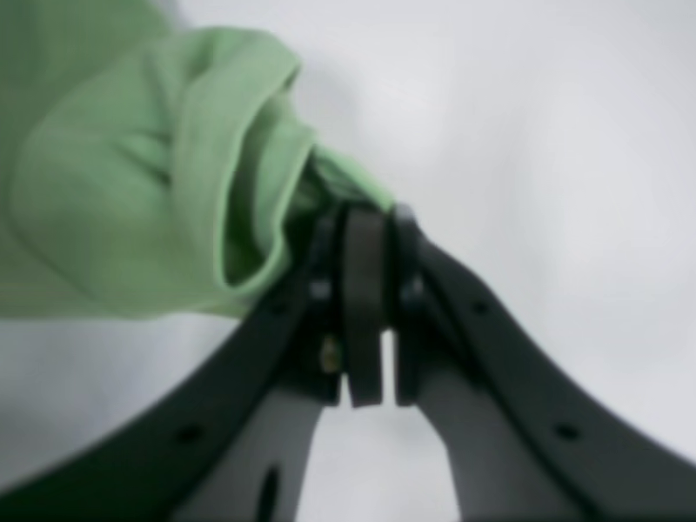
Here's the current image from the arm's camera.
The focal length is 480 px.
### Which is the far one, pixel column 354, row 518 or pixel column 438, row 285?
Looks like pixel column 354, row 518.

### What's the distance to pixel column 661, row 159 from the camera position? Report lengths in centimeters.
20.6 cm or so.

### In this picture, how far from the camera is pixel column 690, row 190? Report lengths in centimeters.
Close to 20.2 cm.

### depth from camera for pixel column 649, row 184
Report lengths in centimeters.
It's roughly 20.3 cm from the lens.

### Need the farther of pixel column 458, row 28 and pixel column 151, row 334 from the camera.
That's pixel column 458, row 28.

